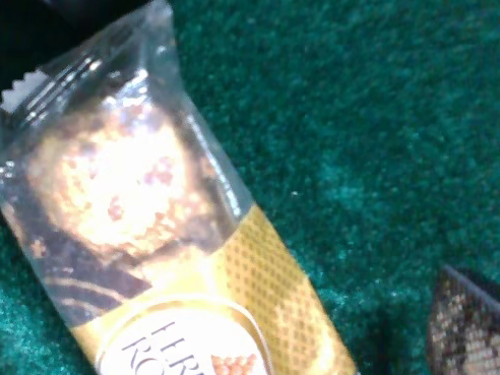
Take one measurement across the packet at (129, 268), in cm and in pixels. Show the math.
Real size ≈ 4.4 cm
Endpoints: (55, 306), (254, 204)
Size in the image = √((254 - 55)² + (306 - 204)²) = 224 px
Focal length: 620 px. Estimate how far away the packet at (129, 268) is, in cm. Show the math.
Depth = focal length × real size / size in the image = 620 × 4.4 / 224 = 12.2 cm
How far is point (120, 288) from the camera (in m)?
0.113
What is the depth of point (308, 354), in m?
0.123
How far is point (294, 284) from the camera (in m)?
0.128
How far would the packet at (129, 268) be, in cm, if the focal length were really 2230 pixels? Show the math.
Depth = focal length × real size / size in the image = 2230 × 4.4 / 224 = 43.8 cm
